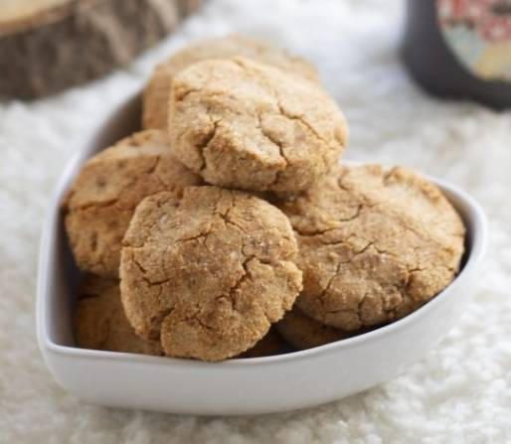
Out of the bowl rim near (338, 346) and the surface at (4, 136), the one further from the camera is the surface at (4, 136).
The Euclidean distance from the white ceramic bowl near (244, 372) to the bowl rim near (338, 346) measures 3.2 centimeters.
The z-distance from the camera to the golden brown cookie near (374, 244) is 47.7 centimeters.
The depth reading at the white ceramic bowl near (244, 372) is 45.4 centimeters.
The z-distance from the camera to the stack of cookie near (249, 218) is 46.5 centimeters.
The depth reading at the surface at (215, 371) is 45.3 centimeters.
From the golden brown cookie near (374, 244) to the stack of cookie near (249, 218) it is 4.5 centimeters.
